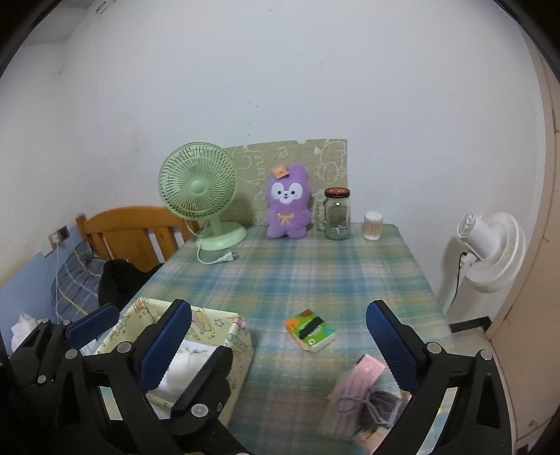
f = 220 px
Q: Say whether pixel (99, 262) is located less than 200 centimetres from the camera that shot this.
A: Yes
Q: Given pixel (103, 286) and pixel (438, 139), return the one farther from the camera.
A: Pixel (103, 286)
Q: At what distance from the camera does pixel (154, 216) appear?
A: About 79.3 centimetres
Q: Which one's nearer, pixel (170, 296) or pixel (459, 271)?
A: Pixel (170, 296)
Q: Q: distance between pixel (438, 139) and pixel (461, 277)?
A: About 47.2 centimetres
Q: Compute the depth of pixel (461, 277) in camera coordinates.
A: About 53.9 centimetres
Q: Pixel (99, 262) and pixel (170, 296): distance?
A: About 84.8 centimetres
